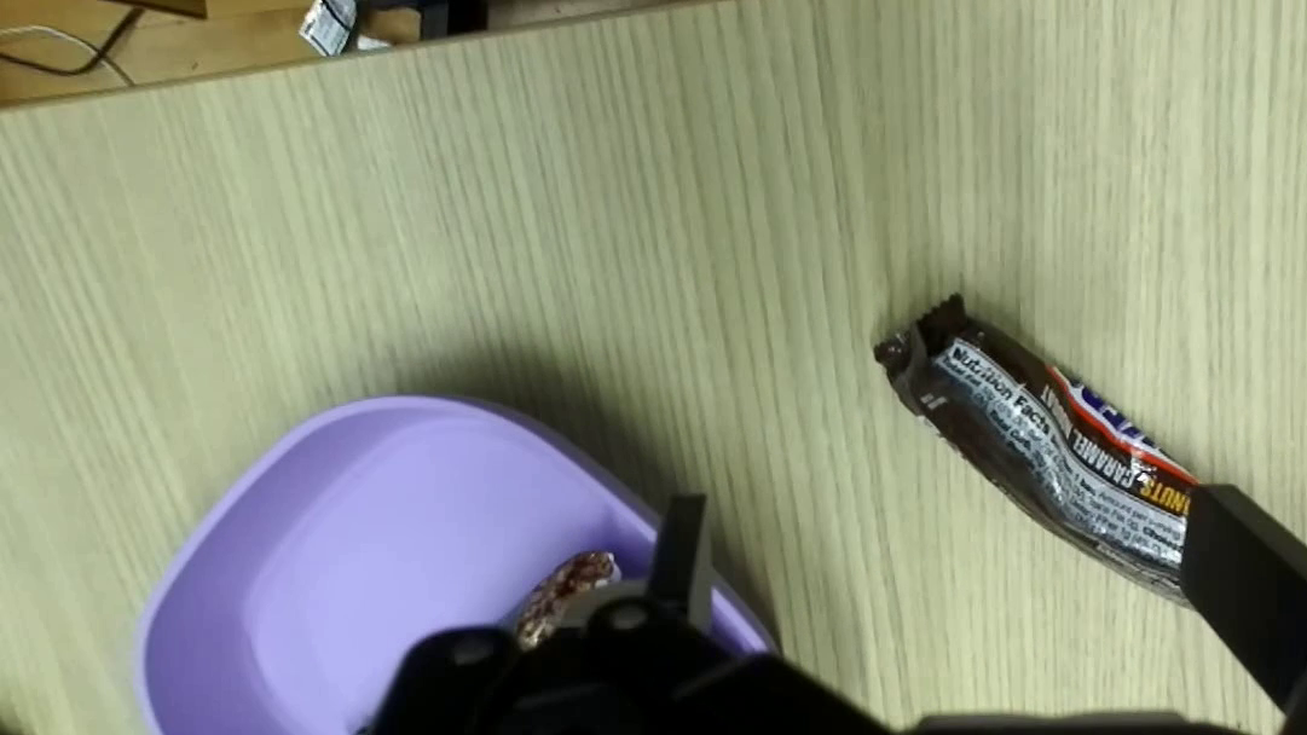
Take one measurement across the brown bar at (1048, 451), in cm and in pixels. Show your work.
Actual size ≈ 3.8 cm
Edge pixels: (1009, 498), (1097, 393)
Size in pixels = √((1097 − 1009)² + (498 − 393)²) = 137 px
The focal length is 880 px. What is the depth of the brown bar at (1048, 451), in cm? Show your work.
Depth = focal length × actual size / size in pixels = 880 × 3.8 / 137 = 24.4 cm
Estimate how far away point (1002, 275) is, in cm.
23.6
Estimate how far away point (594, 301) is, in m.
0.250
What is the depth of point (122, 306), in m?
0.265
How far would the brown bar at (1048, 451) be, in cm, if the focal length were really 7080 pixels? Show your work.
Depth = focal length × actual size / size in pixels = 7080 × 3.8 / 137 = 196.4 cm
